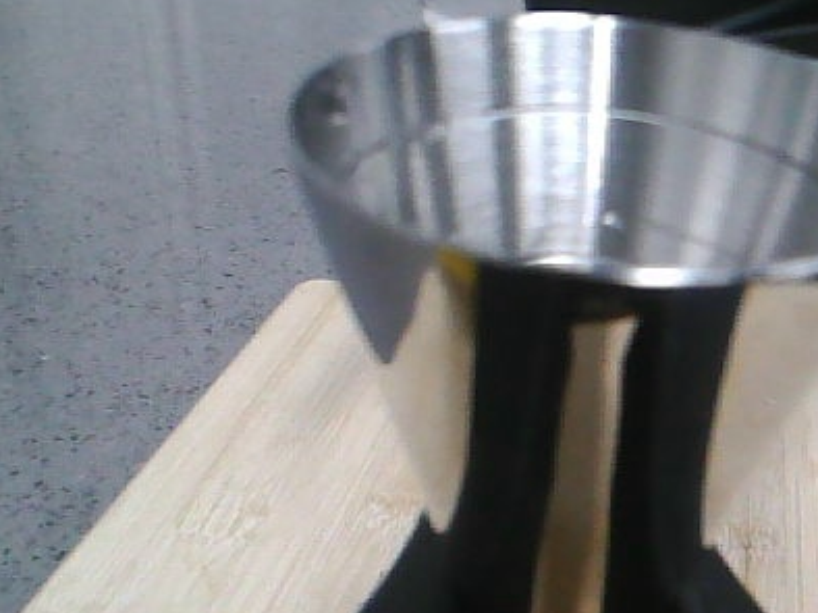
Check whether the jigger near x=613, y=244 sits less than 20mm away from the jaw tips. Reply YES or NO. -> NO
